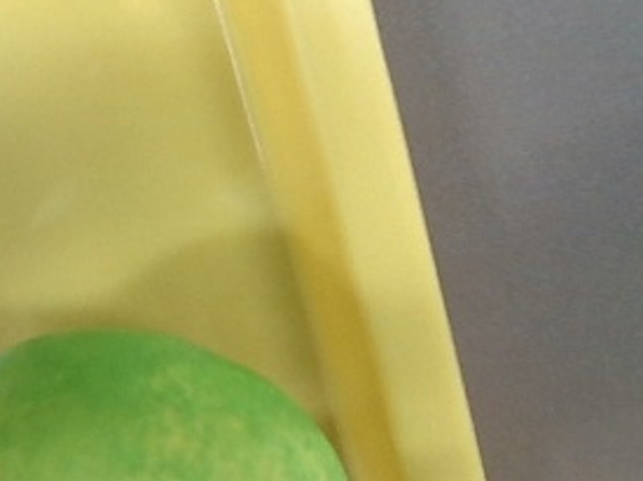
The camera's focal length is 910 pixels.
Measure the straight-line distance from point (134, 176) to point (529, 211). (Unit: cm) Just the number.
8.0
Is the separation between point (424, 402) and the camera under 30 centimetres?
Yes
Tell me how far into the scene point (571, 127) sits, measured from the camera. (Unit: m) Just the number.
0.187
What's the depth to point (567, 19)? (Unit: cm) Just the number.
18.0
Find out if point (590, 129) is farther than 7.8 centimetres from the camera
Yes
